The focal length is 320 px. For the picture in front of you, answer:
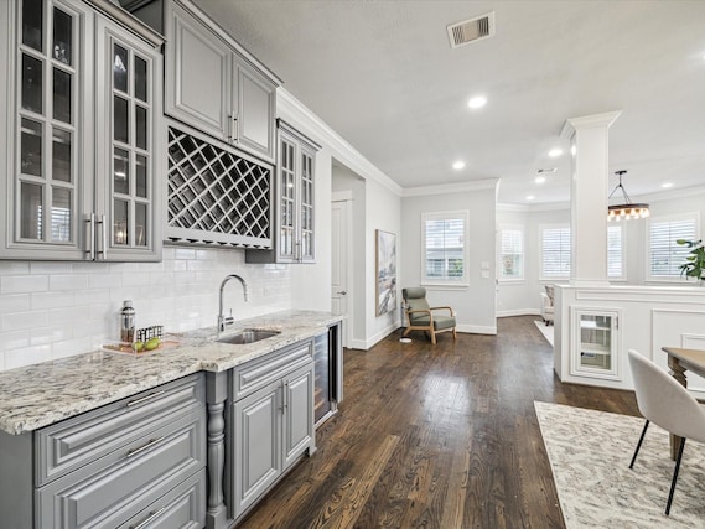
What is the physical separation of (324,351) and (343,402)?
90cm

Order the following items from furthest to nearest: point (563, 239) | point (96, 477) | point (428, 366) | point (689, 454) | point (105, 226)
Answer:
1. point (563, 239)
2. point (428, 366)
3. point (689, 454)
4. point (105, 226)
5. point (96, 477)

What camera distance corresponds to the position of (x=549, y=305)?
7.06 m

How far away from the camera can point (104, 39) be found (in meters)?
1.39

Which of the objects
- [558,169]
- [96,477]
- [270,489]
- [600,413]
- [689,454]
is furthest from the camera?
[558,169]

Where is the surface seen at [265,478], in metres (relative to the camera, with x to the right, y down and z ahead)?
(-0.48, 1.18, 1.79)

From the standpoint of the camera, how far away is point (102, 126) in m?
1.37

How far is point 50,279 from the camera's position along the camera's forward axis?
1.48 metres

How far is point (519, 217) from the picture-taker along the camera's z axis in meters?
8.57

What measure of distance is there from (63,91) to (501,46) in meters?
2.62

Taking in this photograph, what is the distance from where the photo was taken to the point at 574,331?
3.58 metres

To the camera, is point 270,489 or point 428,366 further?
point 428,366

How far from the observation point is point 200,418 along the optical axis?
149 centimetres

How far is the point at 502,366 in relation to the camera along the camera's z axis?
14.2 feet

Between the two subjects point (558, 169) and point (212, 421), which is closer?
point (212, 421)

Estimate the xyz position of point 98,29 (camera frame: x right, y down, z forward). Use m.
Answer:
(-1.08, -1.00, 1.37)

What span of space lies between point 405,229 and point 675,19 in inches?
188

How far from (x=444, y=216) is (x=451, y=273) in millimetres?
1131

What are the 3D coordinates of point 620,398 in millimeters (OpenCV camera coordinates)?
(2700, 1350, 3279)

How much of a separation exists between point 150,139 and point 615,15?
2849mm

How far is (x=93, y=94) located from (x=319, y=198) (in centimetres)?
233

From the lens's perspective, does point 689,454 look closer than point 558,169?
Yes

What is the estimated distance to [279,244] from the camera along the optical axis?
253 centimetres
